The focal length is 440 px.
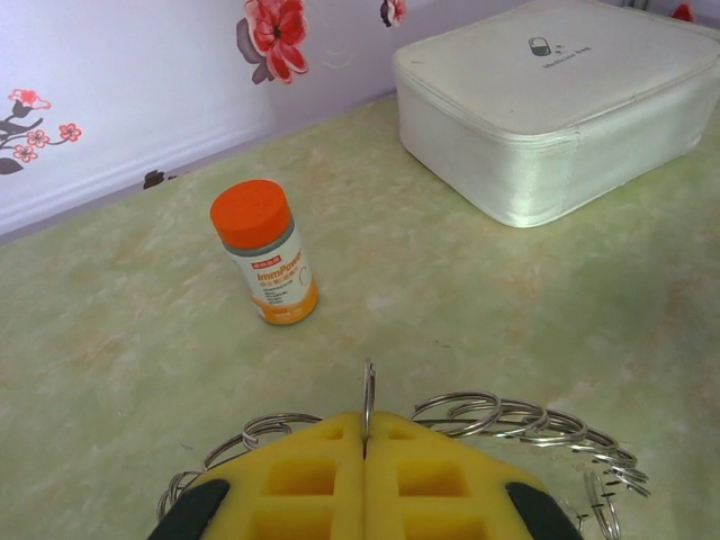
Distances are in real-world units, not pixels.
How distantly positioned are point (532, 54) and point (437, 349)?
0.983 feet

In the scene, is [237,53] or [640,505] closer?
[640,505]

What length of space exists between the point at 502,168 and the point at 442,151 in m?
0.081

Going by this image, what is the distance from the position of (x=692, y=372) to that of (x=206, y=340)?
0.348 m

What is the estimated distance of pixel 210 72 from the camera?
510 mm

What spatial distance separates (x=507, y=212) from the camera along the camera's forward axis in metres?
0.388

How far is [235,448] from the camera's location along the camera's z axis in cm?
29.3

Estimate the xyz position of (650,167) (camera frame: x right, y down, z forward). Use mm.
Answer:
(276, -97, 415)

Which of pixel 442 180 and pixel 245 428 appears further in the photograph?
pixel 442 180

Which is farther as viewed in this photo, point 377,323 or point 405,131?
point 405,131

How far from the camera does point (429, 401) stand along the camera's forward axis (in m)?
0.292

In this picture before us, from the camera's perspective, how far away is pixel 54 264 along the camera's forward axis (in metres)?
0.452

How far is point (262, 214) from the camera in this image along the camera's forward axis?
0.285m

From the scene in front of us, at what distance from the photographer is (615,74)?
37.4 cm

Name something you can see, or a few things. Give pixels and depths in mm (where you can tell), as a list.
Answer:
- keyring (529,425)
- bottle (264,253): 294 mm

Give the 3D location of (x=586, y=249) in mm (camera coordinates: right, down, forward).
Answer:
(189, -17, 367)

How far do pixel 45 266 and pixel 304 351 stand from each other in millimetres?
313

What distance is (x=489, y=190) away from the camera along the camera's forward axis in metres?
0.386
